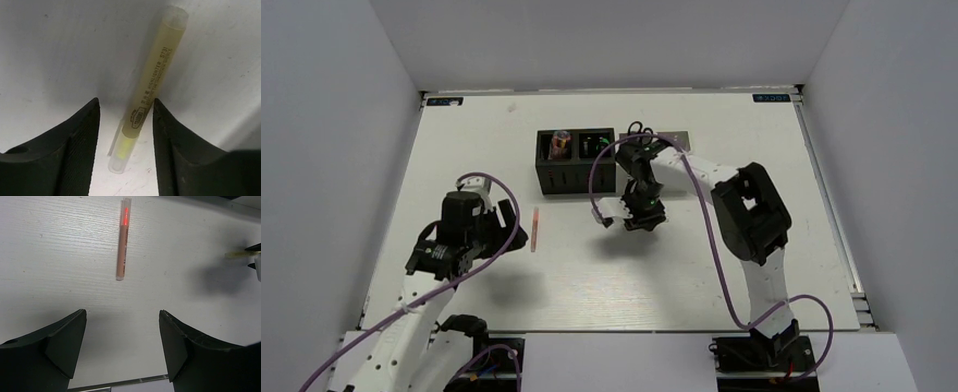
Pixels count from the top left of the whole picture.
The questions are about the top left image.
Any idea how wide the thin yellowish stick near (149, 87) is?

0.5in.

